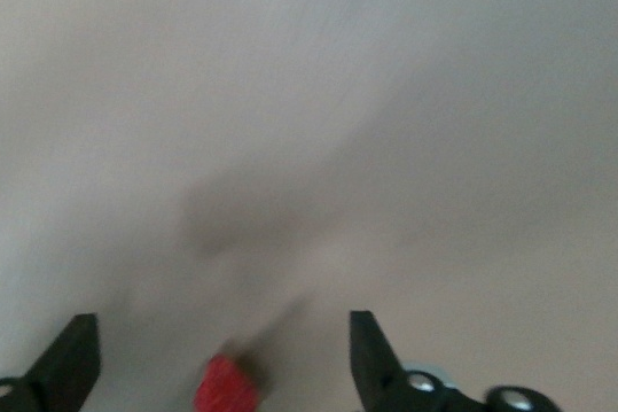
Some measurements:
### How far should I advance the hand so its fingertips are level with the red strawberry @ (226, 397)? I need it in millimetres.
39 millimetres in the pointing direction.

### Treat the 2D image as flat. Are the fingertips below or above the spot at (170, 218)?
In the 2D image, the fingertips are below the spot at (170, 218).

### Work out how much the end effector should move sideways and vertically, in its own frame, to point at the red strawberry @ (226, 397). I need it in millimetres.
Shift 2 millimetres to the left and 59 millimetres down.

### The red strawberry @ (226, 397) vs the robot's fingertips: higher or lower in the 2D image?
In the 2D image, the red strawberry @ (226, 397) appears lower than the robot's fingertips.

